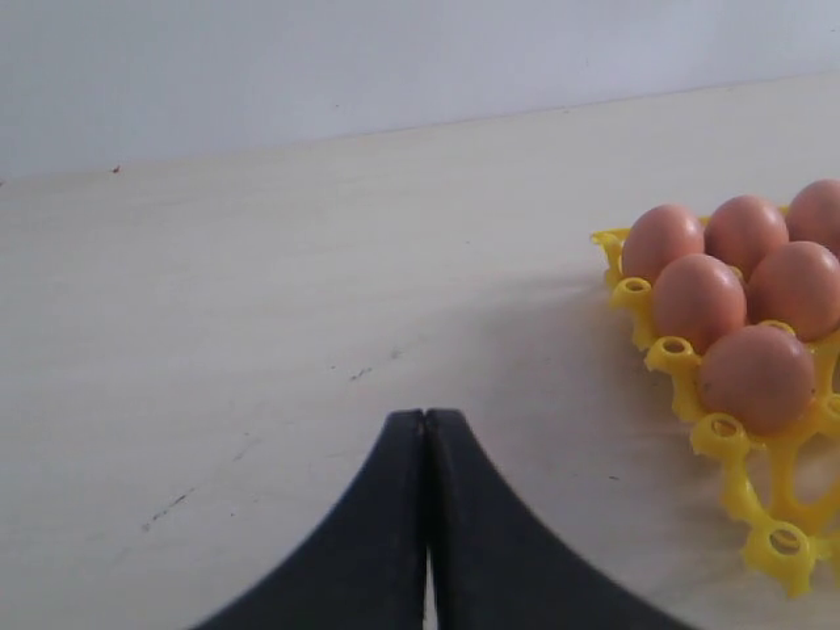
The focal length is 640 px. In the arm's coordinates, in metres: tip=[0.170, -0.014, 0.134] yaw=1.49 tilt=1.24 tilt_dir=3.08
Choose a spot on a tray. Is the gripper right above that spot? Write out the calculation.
Tray: at (768, 546)
Where the gripper would land: below the picture
Error right in the picture ≈ 0.115 m
Error up in the picture ≈ 0.046 m
Picture right, in the arm's axes = (cos(yaw), sin(yaw)) = (cos(1.49), sin(1.49)) = (0.081, 0.997)
Picture up, in the arm's axes = (-sin(yaw), cos(yaw)) = (-0.997, 0.081)
Move = error right × picture right + error up × picture up = 0.115 × (0.081, 0.997) + 0.046 × (-0.997, 0.081) = (-0.037, 0.118) m
New position = tip + move = (0.170, -0.014) + (-0.037, 0.118) = (0.133, 0.104) m
Length of the move = √((-0.037)² + 0.118²) = 0.124 m
Lined up (within 0.02 m)? 0.124 ≥ 0.02, so no
